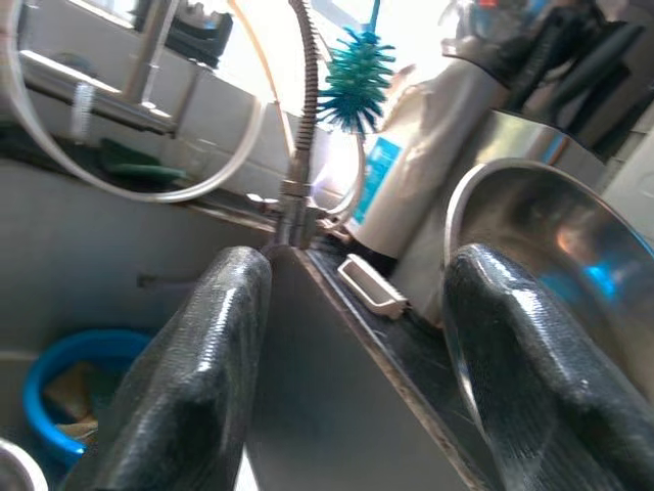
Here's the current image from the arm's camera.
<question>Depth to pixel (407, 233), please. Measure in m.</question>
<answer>0.467m</answer>
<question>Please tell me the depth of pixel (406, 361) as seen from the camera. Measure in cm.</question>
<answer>33.7cm</answer>
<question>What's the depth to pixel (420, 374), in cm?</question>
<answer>32.7cm</answer>
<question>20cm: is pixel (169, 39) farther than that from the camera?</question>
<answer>yes</answer>
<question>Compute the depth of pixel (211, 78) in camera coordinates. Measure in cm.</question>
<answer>43.1cm</answer>
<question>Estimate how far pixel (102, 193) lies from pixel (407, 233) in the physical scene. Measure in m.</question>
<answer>0.320m</answer>
